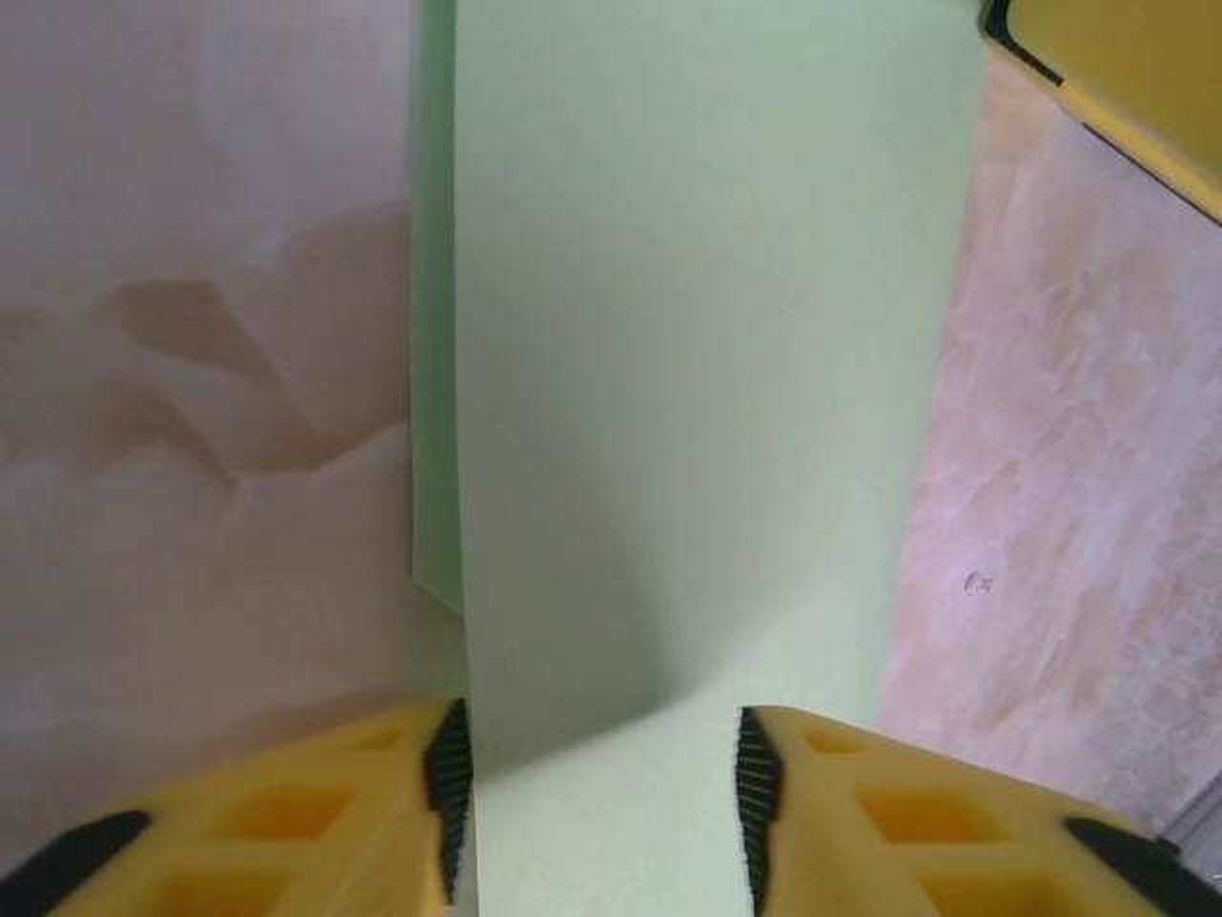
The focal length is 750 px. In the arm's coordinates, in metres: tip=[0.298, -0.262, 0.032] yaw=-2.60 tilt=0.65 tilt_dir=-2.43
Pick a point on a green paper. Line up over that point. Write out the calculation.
Green paper: at (434, 440)
Going straight down, the gripper lands at: (537, 678)
Offset right in the image: about -0.011 m
Offset up in the image: about 0.037 m
Image right, in the arm's axes = (cos(yaw), sin(yaw)) = (cos(-2.60), sin(-2.60)) = (-0.857, -0.516)
Image up, in the arm's axes = (-sin(yaw), cos(yaw)) = (0.516, -0.857)
Move = offset right * image right + offset up * image up = -0.011 * (-0.857, -0.516) + 0.037 * (0.516, -0.857) = (0.029, -0.026) m
Target = tip + move = (0.298, -0.262) + (0.029, -0.026) = (0.327, -0.288) m
Distance to move = sqrt(0.029^2 + (-0.026)^2) = 0.039 m
Lined up already (within 0.02 m)? 0.039 >= 0.02, so no
